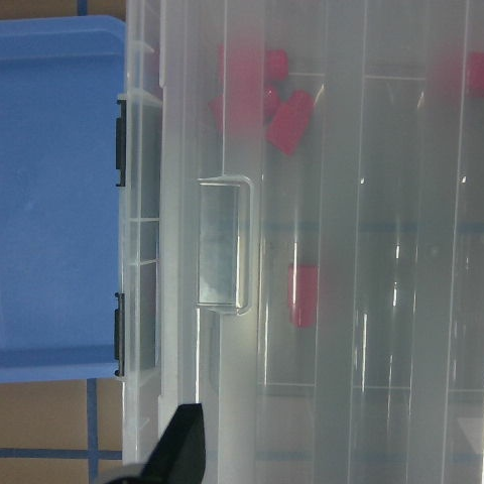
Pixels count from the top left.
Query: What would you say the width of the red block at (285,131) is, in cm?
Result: 2 cm.
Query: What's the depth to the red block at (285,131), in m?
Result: 0.30 m.
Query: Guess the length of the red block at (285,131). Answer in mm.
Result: 40 mm.
